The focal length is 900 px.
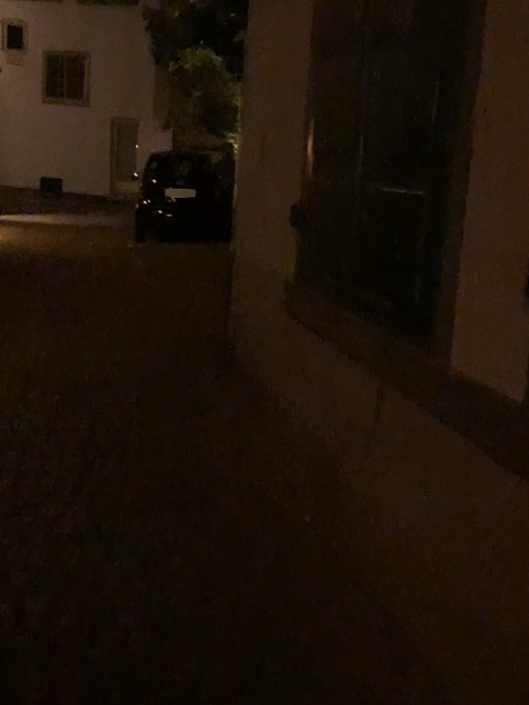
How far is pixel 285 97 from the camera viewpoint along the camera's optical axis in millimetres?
4137

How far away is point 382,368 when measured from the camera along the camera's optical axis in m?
3.01

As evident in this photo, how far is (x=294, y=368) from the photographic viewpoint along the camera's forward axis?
4.10 m

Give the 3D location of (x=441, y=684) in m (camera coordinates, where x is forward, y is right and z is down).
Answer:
(2.57, 0.49, 0.93)

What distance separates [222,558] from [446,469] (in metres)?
1.10

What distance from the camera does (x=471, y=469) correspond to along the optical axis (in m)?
2.42

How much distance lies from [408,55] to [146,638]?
196 centimetres

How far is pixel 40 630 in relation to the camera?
276 centimetres

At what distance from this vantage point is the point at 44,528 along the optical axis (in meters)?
3.49

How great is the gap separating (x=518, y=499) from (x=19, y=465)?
266 centimetres

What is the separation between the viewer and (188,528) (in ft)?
11.7

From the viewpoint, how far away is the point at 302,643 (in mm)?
2788

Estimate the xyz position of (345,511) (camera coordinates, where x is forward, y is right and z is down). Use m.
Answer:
(3.51, 0.31, 0.62)

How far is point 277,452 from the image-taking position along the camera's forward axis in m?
4.47

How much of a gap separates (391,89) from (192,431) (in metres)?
2.49

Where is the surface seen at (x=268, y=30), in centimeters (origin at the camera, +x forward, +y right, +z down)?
(416, 2, -151)
